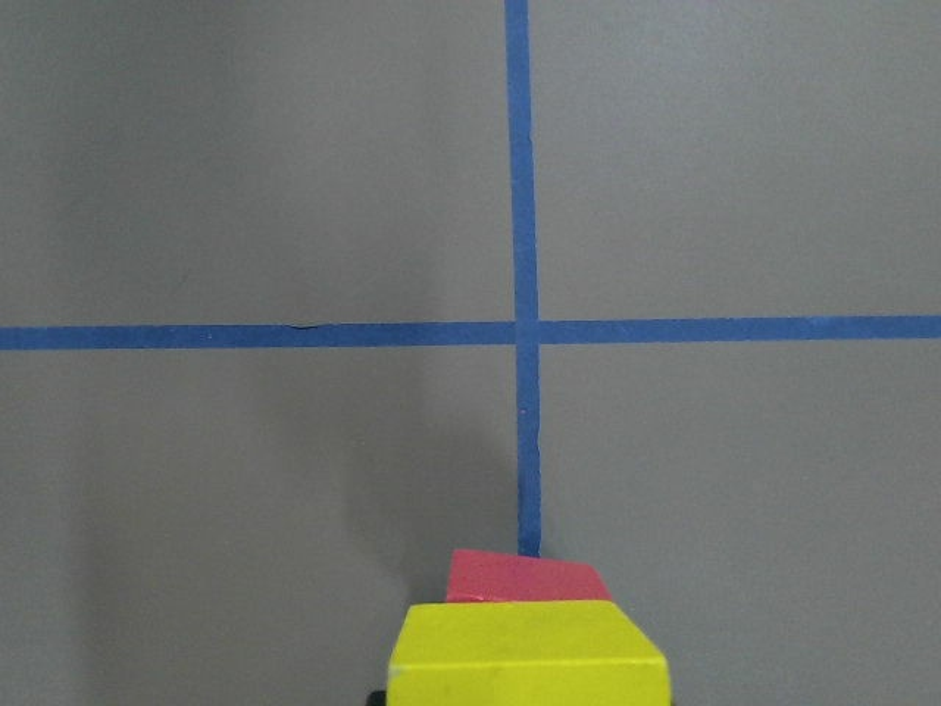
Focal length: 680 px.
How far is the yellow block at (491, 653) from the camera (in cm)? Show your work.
True size ≈ 5.9 cm
Edges: (393, 653), (660, 653)
Size in pixels = 660 - 393 = 267 px
Depth = focal length · true size / size in pixels = 680 · 5.9 / 267 = 15.0 cm
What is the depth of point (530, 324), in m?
0.293
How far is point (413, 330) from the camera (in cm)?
29.3
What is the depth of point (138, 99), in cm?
29.3
